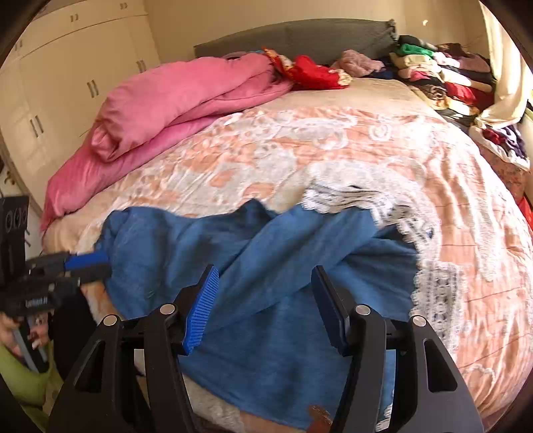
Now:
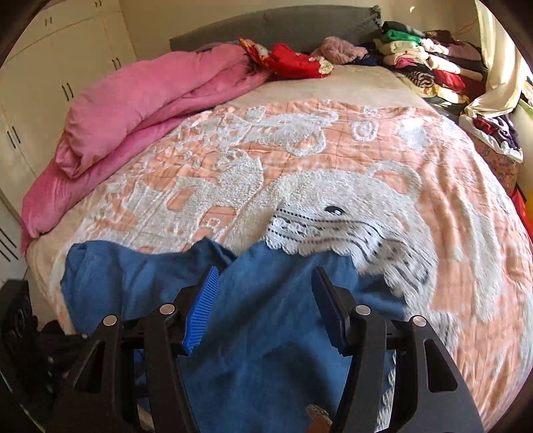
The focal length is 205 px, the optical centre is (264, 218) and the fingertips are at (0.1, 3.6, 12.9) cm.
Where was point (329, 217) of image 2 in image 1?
[353, 190]
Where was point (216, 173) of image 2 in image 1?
[254, 159]
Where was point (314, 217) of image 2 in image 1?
[340, 189]
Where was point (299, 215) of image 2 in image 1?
[328, 187]
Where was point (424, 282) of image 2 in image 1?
[431, 237]
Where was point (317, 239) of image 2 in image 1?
[344, 203]
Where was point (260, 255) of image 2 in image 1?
[298, 213]
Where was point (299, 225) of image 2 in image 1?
[328, 195]
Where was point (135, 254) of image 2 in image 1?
[180, 218]
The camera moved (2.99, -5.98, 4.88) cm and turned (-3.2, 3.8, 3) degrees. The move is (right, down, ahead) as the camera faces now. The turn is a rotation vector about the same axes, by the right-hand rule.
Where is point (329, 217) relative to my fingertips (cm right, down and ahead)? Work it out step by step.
Same point in image 1: (353, 190)
Lens distortion: too large to triangulate
Estimated depth ≈ 22.1 cm
Right of the camera ≈ 7.3 cm
Down from the camera ≈ -0.1 cm
From the fingertips = (right, down, depth) - fingertips = (7.3, -0.1, 22.1) - (0.1, 3.6, 12.9) = (7.2, -3.7, 9.2) cm
Between the fingers? no
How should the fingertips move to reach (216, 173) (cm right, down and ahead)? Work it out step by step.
Same point in image 1: (254, 159)
Lens distortion: small
With the camera's turn undone = (254, 159) rotated by (3.2, -3.8, -3) degrees = (237, 147)
Shift in y = 147 - 173 = -26 px
Pixels from centre = 147 - 218 = -71 px
Depth = (focal length * move down - pixels from centre * move ahead) / shift = (205 * (-5.98) - (-71) * 4.88) / (-26) = (-1225.9 - (-346.48)) / (-26) = -879.42 / (-26) = 33.8 cm
Right of the camera ≈ -8.2 cm
Down from the camera ≈ -7.8 cm
From the fingertips = (right, down, depth) - fingertips = (-8.2, -7.8, 33.8) - (0.1, 3.6, 12.9) = (-8.3, -11.4, 20.9) cm
Between the fingers? no
